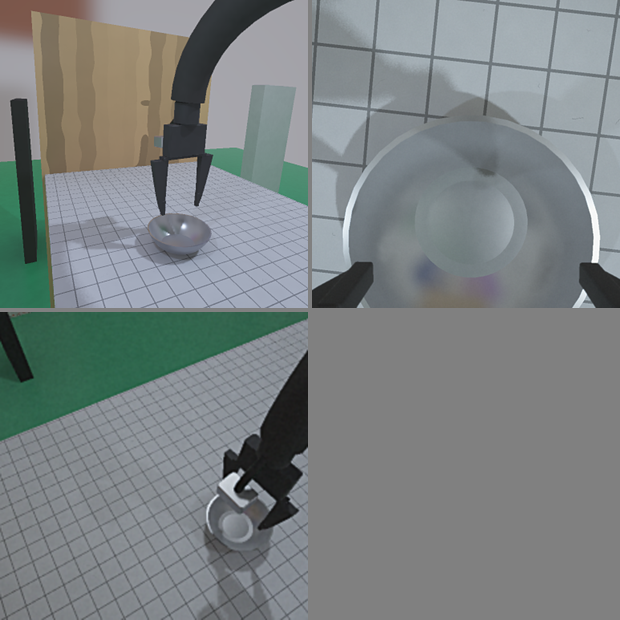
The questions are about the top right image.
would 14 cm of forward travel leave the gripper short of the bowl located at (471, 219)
no
